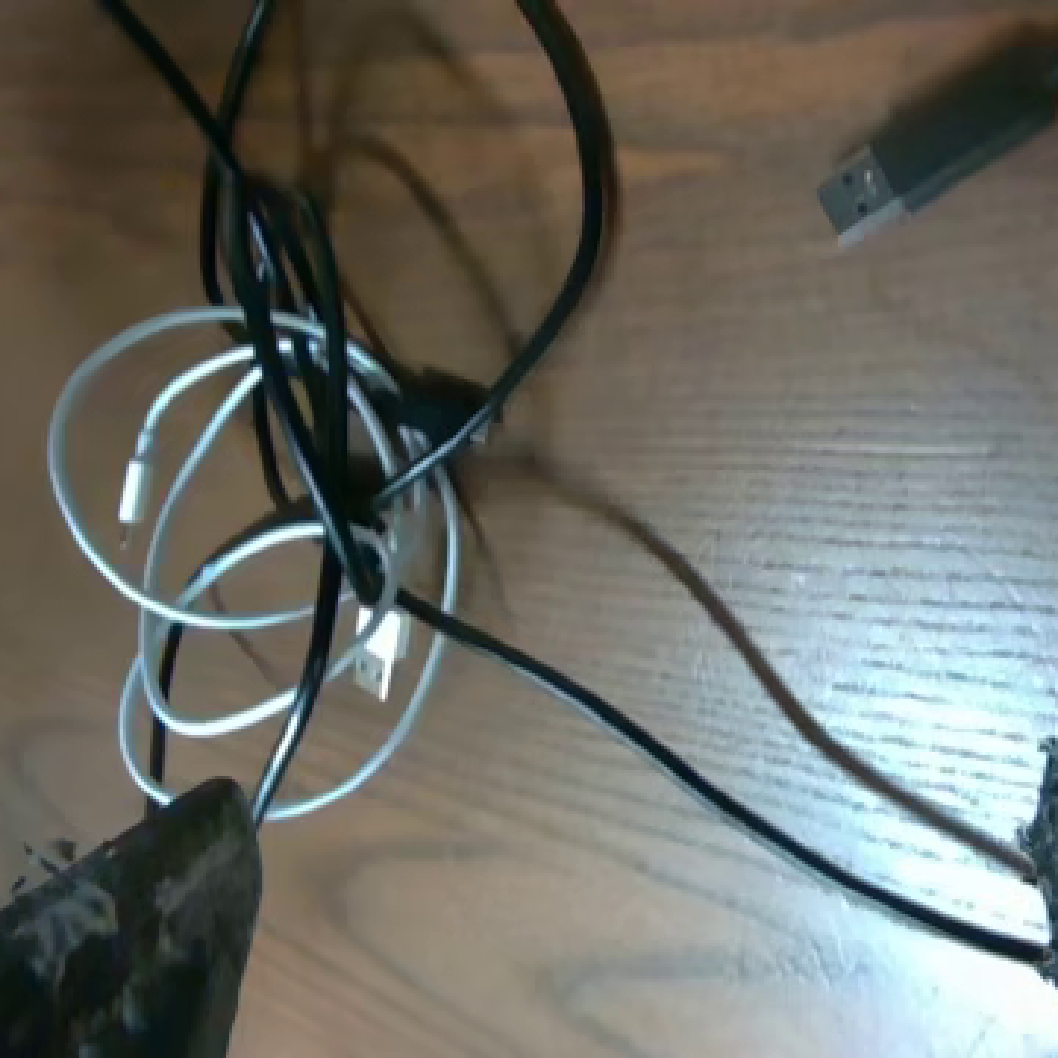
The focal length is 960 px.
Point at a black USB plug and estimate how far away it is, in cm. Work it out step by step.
Pixel: (997, 104)
Edges: (977, 65), (1024, 139)
Size in the image = √((1024 − 977)² + (139 − 65)²) = 88 px
Physical size ≈ 1.5 cm
Distance from the camera = focal length × physical size ÷ size in the image = 960 × 1.5 ÷ 88 = 16.4 cm
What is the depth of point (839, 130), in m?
0.175
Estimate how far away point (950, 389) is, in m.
0.177
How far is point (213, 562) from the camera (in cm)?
29.4
